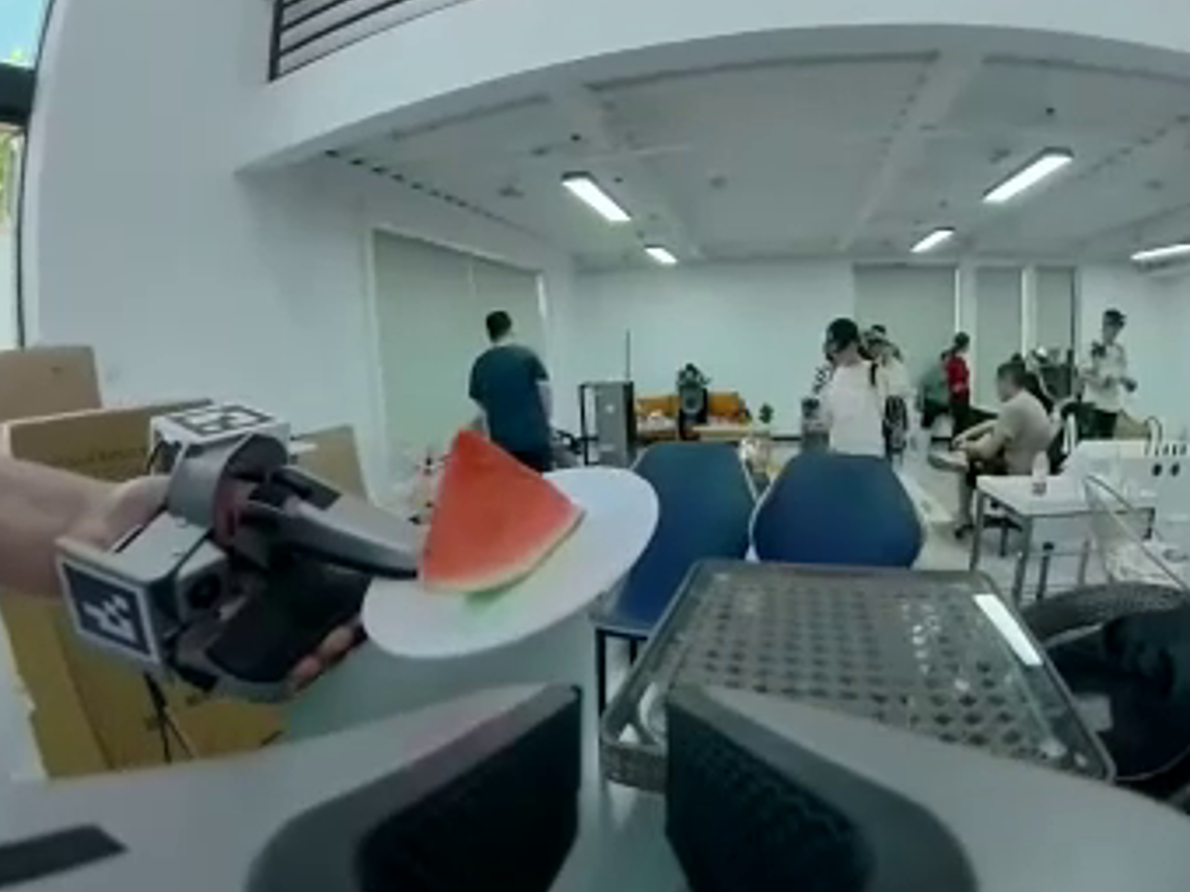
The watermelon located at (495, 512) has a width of 2.2 inches.
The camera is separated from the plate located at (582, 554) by 9.1 inches.
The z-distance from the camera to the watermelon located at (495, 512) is 9.2 inches.
